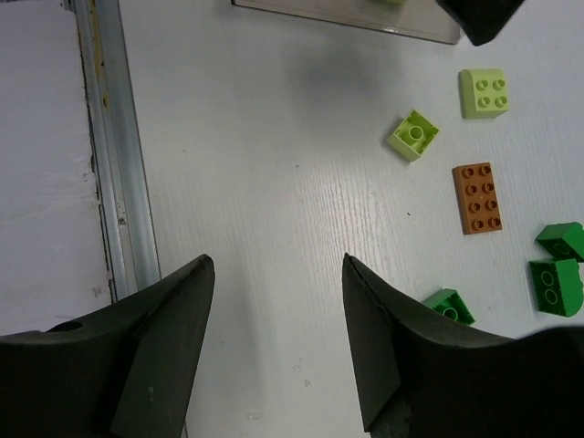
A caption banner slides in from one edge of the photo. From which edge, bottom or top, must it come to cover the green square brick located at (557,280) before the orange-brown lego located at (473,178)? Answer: bottom
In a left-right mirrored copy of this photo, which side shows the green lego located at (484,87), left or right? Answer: left
